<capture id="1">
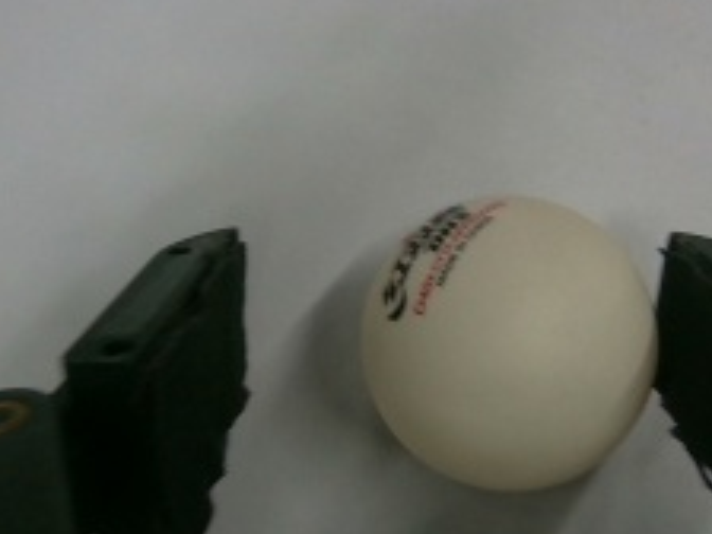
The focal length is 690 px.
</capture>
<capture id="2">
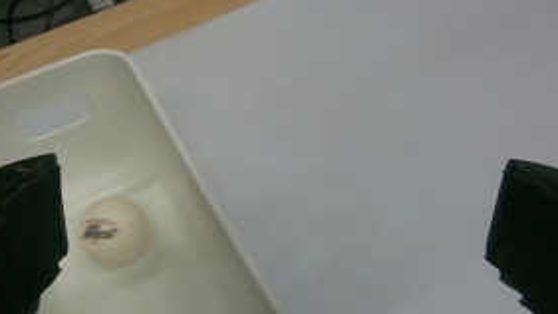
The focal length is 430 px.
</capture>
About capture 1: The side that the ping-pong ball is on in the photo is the right.
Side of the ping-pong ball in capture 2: left.
